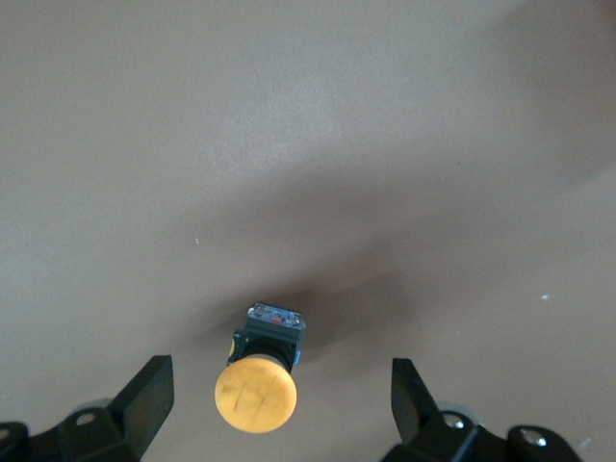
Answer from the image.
Test item: indicate whether the yellow-capped push button at [259, 390] is located left or right of the gripper. Return JSON. -> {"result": "left"}
How far ahead along the tool axis is the yellow-capped push button at [259, 390] from the TCP (m)? Return JSON. -> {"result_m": 0.007}
